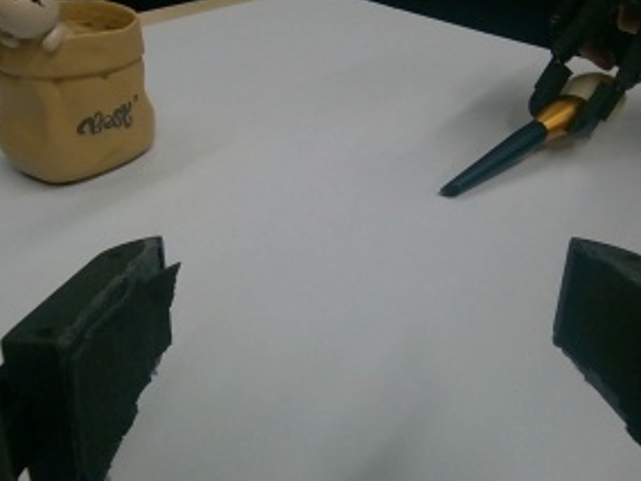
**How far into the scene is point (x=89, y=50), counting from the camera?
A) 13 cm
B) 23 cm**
B

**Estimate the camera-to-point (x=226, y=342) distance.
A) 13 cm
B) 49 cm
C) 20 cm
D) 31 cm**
C

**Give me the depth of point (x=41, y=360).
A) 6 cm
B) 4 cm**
A

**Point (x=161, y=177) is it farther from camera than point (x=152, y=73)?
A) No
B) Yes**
A

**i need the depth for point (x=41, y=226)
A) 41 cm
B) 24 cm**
B

